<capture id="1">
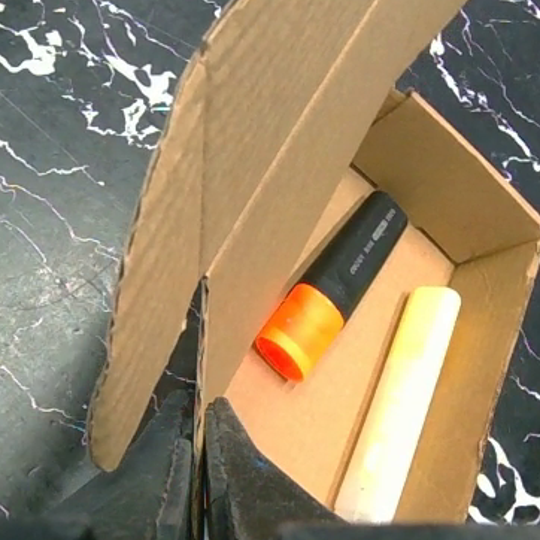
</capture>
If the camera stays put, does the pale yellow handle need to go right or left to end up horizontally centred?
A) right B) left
B)
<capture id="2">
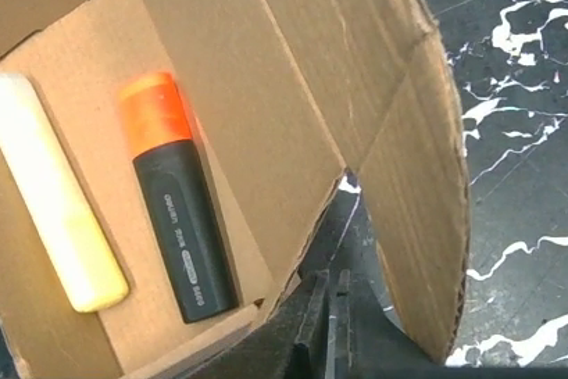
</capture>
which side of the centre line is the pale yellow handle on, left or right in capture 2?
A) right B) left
B)
